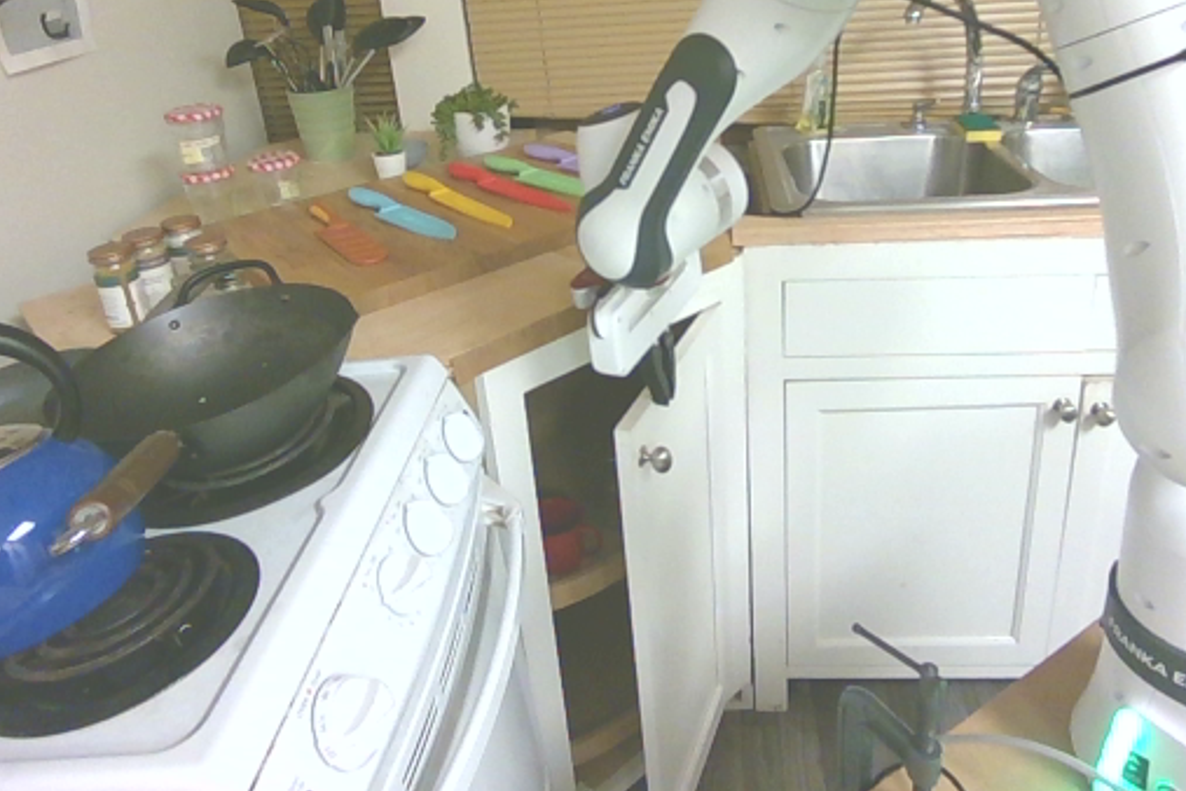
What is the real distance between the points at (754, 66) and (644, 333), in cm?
37.4
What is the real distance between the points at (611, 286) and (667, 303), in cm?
9.6
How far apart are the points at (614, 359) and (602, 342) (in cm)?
2.1
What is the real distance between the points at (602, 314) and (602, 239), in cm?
14.1
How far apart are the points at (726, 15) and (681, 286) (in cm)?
41.1
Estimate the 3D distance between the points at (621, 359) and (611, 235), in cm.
19.4
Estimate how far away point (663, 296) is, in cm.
101.6
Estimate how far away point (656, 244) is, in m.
0.797
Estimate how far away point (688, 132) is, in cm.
72.9
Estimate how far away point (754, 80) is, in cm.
70.7
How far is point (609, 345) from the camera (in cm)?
93.7
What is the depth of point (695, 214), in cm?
83.6
